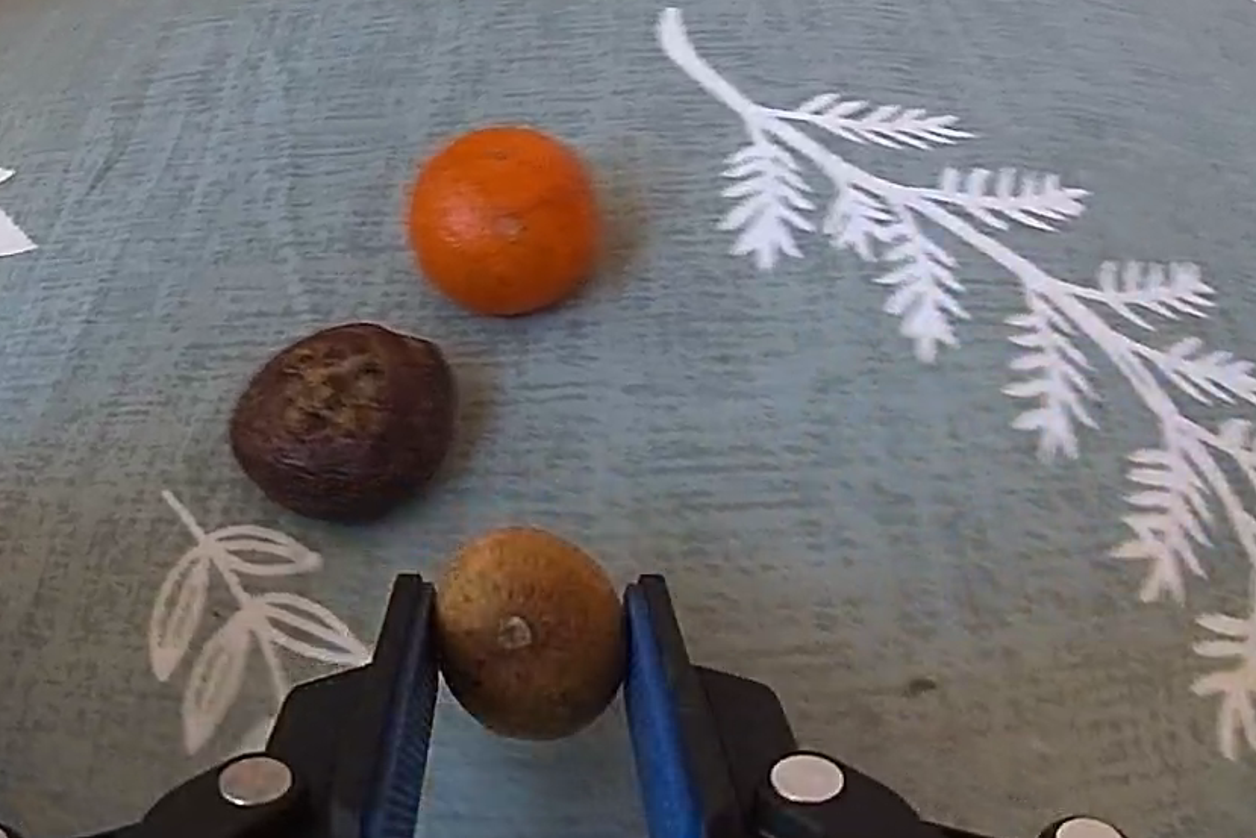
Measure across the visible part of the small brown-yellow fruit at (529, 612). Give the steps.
Real size ≈ 2.7 cm
Endpoints: (529, 528), (529, 740)
Size in pixels = 740 - 528 = 212 px
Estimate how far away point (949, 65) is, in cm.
24.1
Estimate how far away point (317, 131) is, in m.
0.245
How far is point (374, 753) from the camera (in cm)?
8.0
